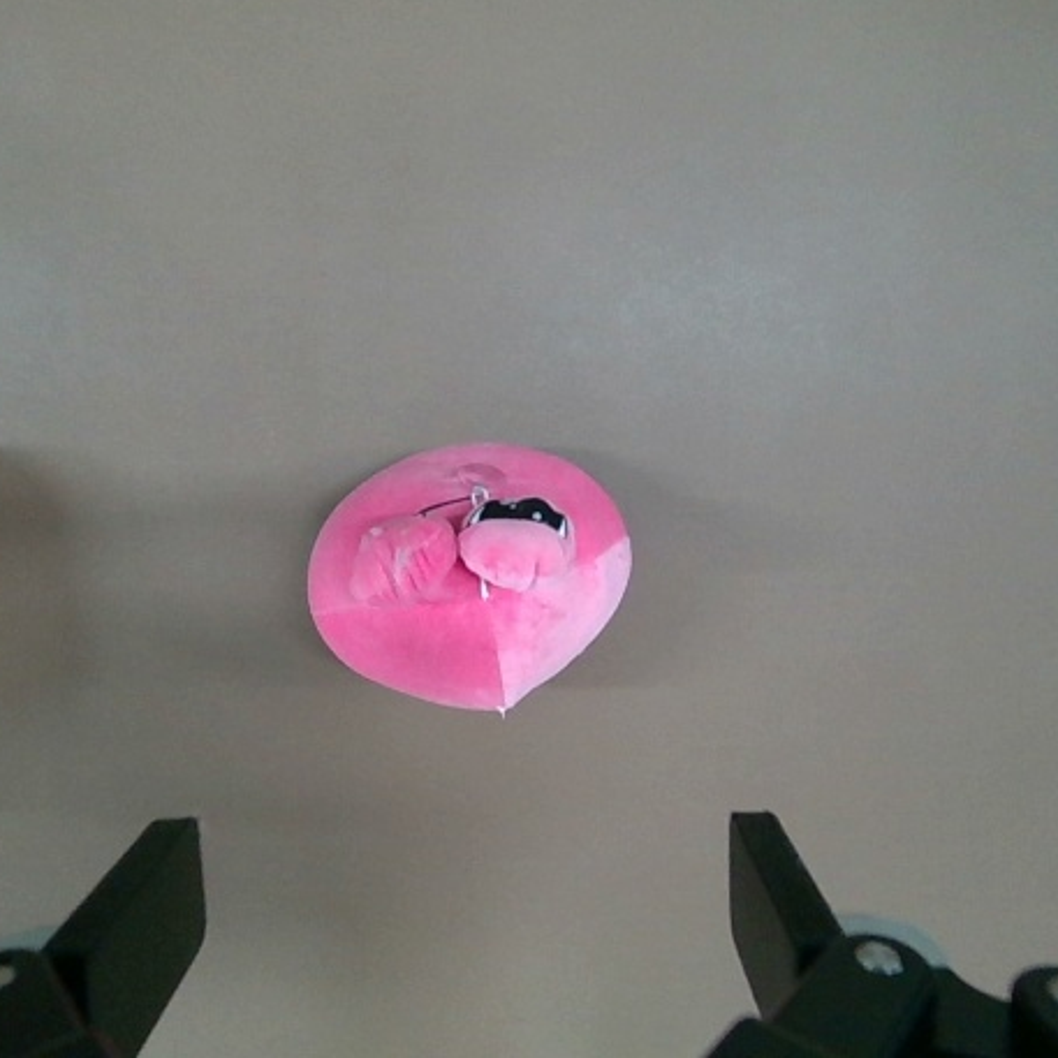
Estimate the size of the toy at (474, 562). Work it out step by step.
Actual size: about 17.0 cm
Opposite edges: (363, 674), (571, 466)
Size in pixels = sqrt((571 - 363)^2 + (674 - 466)^2) = 294 px
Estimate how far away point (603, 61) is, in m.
0.559
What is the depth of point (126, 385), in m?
0.593
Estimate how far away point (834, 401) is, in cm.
58.5
